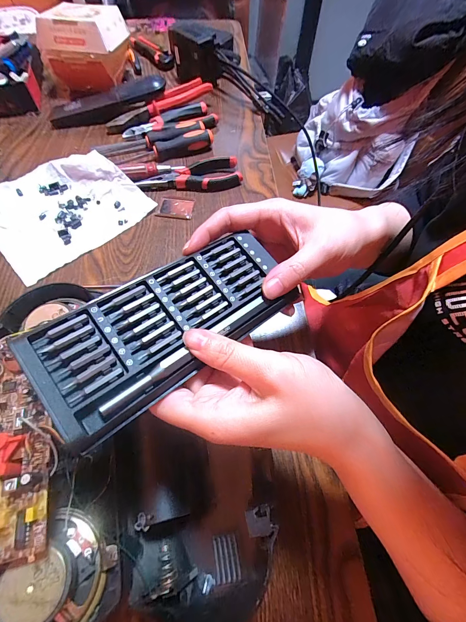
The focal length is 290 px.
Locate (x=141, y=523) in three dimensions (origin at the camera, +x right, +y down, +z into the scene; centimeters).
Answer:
(-6.4, 14.8, 20.1)

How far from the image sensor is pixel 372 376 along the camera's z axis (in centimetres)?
19.7

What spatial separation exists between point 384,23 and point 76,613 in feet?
3.179

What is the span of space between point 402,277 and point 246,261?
0.141 metres

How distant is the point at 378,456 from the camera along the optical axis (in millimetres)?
141

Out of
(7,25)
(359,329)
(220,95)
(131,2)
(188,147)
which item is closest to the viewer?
(359,329)

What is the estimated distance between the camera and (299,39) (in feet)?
4.381

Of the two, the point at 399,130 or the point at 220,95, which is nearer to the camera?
the point at 220,95

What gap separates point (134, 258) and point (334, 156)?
0.667 metres

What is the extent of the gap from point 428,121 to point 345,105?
197mm

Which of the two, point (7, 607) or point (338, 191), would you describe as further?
point (338, 191)

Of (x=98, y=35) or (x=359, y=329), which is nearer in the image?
(x=359, y=329)

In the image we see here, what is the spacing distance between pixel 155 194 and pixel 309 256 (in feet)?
1.007

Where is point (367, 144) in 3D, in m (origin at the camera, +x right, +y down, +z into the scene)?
(0.335, -0.416, 0.719)

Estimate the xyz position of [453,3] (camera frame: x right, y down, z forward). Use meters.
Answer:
(0.409, -0.571, 0.535)

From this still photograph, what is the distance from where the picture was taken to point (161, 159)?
44.4cm

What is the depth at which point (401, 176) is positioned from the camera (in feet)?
2.495

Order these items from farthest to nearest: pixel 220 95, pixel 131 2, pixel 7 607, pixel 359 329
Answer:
pixel 131 2 → pixel 220 95 → pixel 359 329 → pixel 7 607

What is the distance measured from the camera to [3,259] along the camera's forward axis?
0.352 metres

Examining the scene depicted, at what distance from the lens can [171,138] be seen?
44.4cm

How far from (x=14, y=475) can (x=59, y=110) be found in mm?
541

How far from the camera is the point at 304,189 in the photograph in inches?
31.72

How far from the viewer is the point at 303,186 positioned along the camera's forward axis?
31.65 inches
